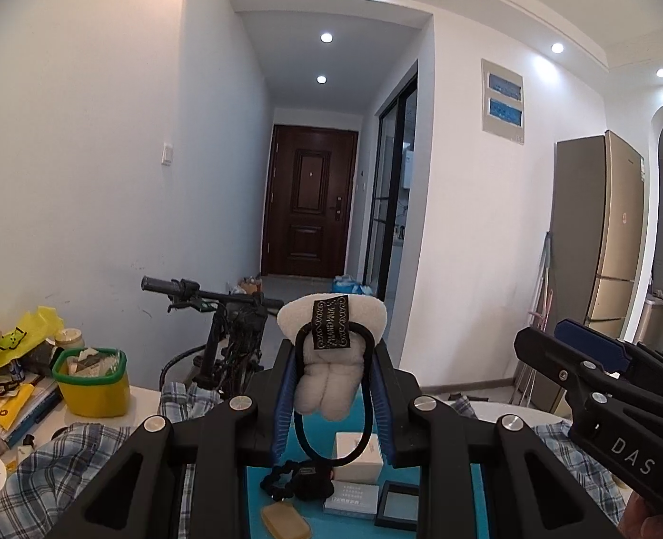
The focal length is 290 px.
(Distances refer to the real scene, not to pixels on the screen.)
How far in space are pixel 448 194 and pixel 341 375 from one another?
1.544 meters

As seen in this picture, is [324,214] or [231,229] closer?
[231,229]

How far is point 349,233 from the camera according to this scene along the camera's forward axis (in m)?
4.095

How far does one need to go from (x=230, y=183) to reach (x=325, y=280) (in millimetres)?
2305

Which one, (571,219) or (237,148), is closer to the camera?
(571,219)

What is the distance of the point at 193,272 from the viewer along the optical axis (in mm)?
1616

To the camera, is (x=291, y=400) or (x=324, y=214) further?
(x=324, y=214)

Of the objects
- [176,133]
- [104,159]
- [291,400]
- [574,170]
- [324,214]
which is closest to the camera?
[291,400]

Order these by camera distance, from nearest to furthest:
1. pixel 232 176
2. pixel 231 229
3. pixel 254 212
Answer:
pixel 232 176 < pixel 231 229 < pixel 254 212

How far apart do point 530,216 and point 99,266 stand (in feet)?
7.040

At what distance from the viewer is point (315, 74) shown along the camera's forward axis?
254.4 centimetres

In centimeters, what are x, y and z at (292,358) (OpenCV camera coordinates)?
(-1.4, 3.2, 10.0)

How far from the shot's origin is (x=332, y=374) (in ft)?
0.330

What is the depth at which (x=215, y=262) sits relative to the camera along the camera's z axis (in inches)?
81.08

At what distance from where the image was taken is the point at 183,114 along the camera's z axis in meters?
1.130

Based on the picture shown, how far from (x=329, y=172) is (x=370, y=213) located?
1178 mm

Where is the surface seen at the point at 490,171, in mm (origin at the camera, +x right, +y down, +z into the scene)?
(904, -561, 1421)

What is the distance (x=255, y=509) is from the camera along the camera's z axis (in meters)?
0.247

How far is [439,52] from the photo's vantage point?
124.8 cm

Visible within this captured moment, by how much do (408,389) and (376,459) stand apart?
303 mm

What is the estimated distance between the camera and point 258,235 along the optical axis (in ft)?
12.514

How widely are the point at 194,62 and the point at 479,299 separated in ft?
6.724

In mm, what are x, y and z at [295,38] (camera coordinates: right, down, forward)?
(-293, -1863, 1812)
